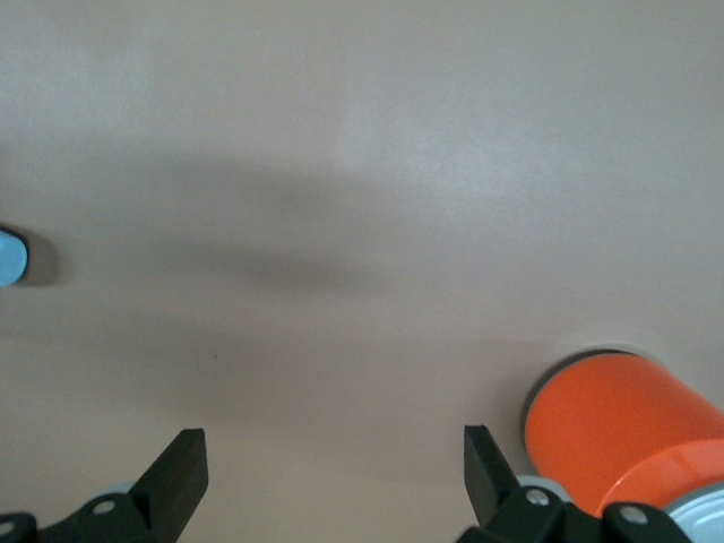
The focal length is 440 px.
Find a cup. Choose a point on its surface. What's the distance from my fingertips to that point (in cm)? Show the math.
Where the fingertips would meet: pixel (336, 432), depth ~ 16.4 cm
Cup: pixel (10, 257), depth ~ 45.2 cm
Ahead = object depth - fingertip depth = 45.2 - 16.4 = 28.8 cm
Right of the fingertips ~ -35.8 cm
Down from the fingertips ~ -7.6 cm
Distance = sqrt(ahead**2 + right**2 + down**2) = sqrt(28.8**2 + (-35.8)**2 + (-7.6)**2) = 46.6 cm
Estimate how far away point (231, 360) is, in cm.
50.3
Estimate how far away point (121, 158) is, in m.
0.454
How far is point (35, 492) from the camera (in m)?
0.558
